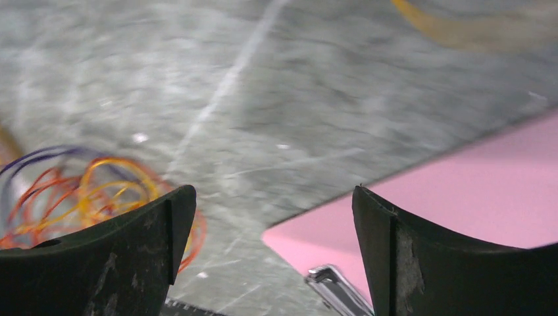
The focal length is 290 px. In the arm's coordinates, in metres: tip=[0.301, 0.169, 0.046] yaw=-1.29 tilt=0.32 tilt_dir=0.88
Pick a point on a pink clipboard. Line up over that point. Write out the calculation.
Pink clipboard: pixel (466, 191)
Going straight down, the gripper lands at: (286, 152)
Gap right in the picture ~ 0.111 m
Gap up in the picture ~ -0.015 m
Picture right, in the arm's axes = (cos(yaw), sin(yaw)) = (cos(-1.29), sin(-1.29)) = (0.277, -0.961)
Picture up, in the arm's axes = (-sin(yaw), cos(yaw)) = (0.961, 0.277)
Move = gap right * picture right + gap up * picture up = 0.111 * (0.277, -0.961) + (-0.015) * (0.961, 0.277) = (0.016, -0.111) m
Goal = tip + move = (0.301, 0.169) + (0.016, -0.111) = (0.317, 0.058) m
Length of the move = sqrt(0.016**2 + (-0.111)**2) = 0.112 m
Lined up to begin with (within 0.02 m)? 0.112 >= 0.02, so no
